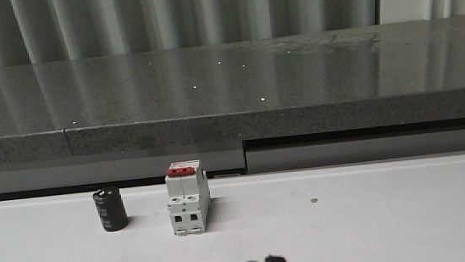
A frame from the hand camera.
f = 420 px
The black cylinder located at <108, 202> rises five centimetres from the tabletop.
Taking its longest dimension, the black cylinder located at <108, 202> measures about five centimetres.
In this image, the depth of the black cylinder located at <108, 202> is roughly forty-eight centimetres.
